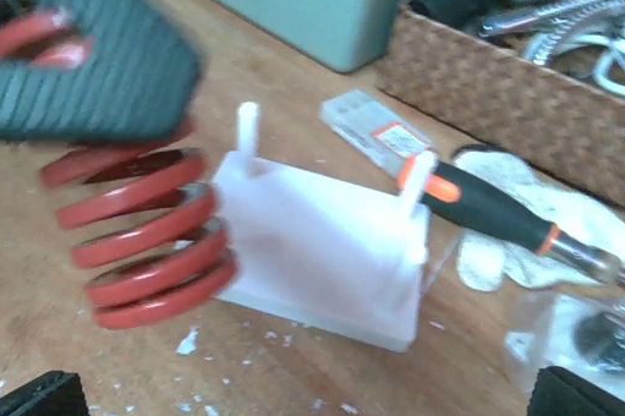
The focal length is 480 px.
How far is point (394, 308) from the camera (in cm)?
29.6
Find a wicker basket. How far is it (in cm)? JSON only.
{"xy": [613, 149], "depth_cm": 37.2}
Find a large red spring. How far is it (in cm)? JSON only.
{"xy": [144, 291], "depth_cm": 7.6}
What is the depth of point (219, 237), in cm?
7.7
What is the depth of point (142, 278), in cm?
7.6
